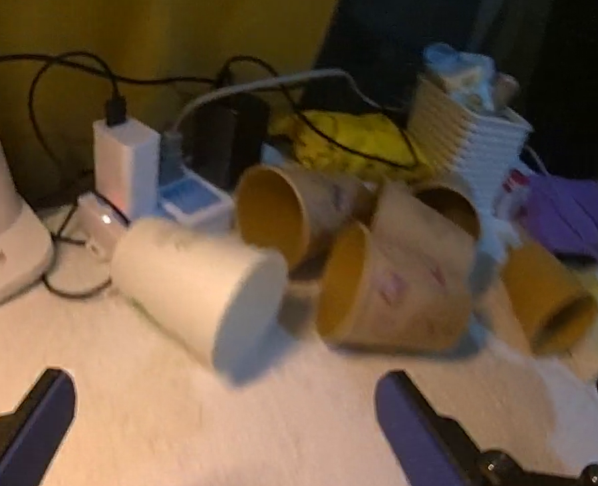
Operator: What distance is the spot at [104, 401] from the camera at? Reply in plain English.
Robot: It's roughly 0.182 m from the lens.
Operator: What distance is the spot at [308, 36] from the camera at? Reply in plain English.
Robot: It's roughly 0.302 m from the lens.
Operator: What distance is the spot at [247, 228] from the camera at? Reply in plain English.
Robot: It's roughly 0.299 m from the lens.
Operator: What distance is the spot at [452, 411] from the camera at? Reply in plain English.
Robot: It's roughly 0.233 m from the lens.
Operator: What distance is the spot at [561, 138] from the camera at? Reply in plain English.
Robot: It's roughly 0.842 m from the lens.
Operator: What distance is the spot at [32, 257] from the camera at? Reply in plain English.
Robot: It's roughly 0.221 m from the lens.
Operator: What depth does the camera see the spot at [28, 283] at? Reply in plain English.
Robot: 0.219 m or so.
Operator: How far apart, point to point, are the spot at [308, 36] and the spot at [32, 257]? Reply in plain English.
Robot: That's roughly 0.266 m.
